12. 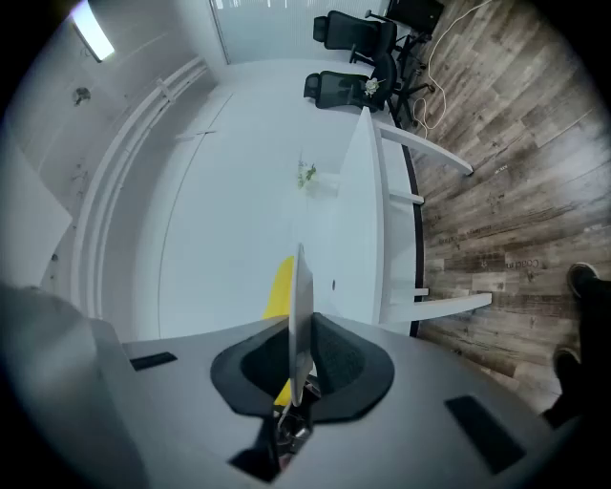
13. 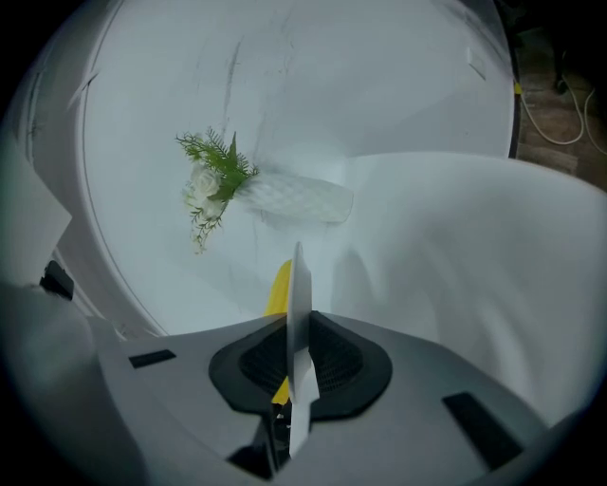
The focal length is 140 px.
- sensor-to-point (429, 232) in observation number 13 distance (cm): 8.2
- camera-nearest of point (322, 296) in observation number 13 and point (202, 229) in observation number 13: point (202, 229) in observation number 13
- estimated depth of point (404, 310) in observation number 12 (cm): 36.6
